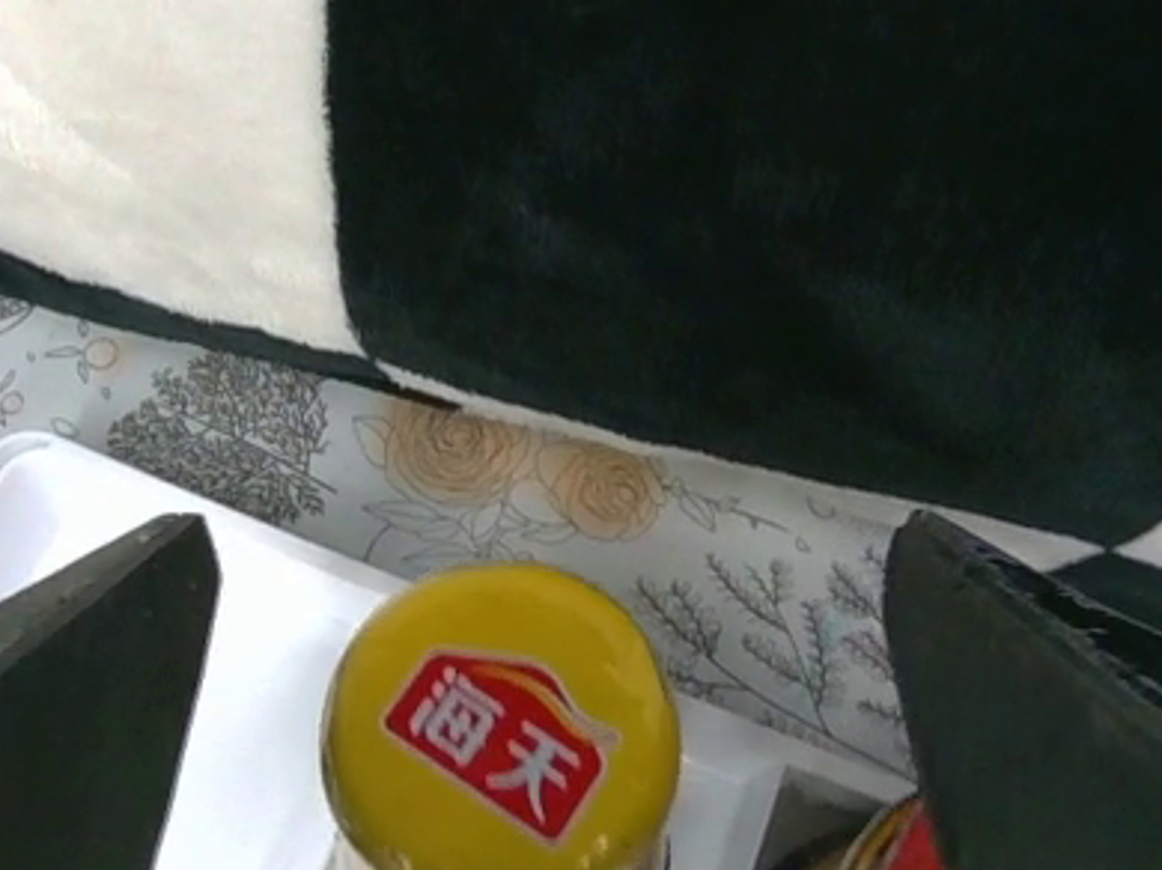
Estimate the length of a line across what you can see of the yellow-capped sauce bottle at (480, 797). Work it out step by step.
Real size ≈ 3.0 cm
Edges: (329, 797), (671, 797)
Apparent size = 671 − 329 = 342 px
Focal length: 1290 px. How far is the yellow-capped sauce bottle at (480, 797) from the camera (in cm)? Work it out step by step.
Depth = focal length × real size ÷ apparent size = 1290 × 3.0 ÷ 342 = 11.3 cm
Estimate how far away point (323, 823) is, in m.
0.292
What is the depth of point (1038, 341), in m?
0.196
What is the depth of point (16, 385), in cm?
33.9
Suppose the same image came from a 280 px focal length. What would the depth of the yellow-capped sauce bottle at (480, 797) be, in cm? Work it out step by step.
Depth = focal length × real size ÷ apparent size = 280 × 3.0 ÷ 342 = 2.5 cm
